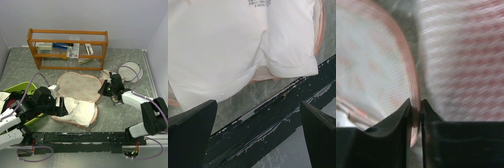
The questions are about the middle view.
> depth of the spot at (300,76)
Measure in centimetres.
26.6
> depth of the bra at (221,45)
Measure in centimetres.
20.0
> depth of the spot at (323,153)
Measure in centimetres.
8.6
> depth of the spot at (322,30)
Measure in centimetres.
31.3
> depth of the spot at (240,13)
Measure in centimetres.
19.3
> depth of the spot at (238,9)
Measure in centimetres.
19.2
